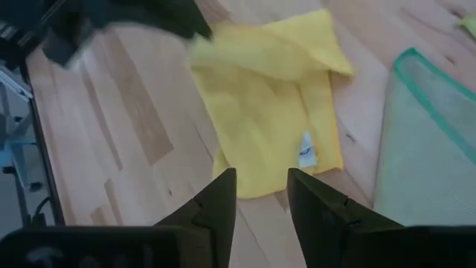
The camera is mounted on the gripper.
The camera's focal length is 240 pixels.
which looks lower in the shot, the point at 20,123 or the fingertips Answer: the fingertips
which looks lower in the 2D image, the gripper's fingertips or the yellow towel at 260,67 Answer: the gripper's fingertips
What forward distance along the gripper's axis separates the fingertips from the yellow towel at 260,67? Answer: 14.1 cm
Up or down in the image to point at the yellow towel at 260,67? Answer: up
